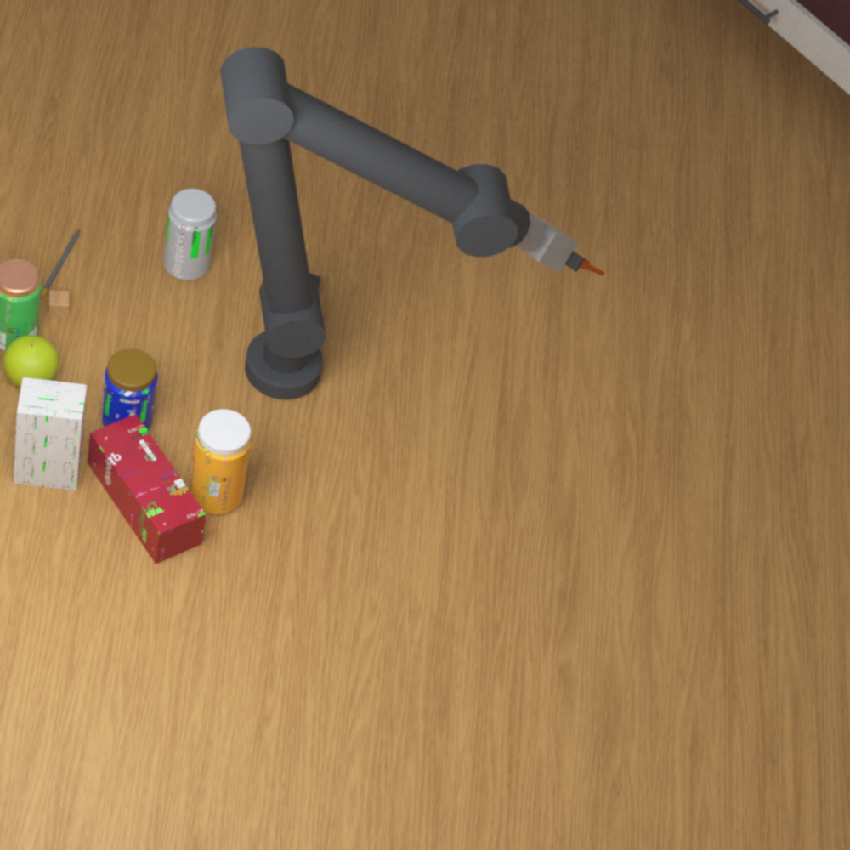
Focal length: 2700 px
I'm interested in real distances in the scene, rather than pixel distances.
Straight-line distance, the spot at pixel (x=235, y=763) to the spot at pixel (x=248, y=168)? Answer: ~77cm.
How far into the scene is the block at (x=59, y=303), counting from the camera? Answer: ~388cm.
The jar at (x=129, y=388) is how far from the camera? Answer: ~369cm.
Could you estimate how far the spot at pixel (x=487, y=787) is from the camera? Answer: ~352cm.
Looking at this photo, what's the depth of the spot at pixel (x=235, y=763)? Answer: ~349cm.
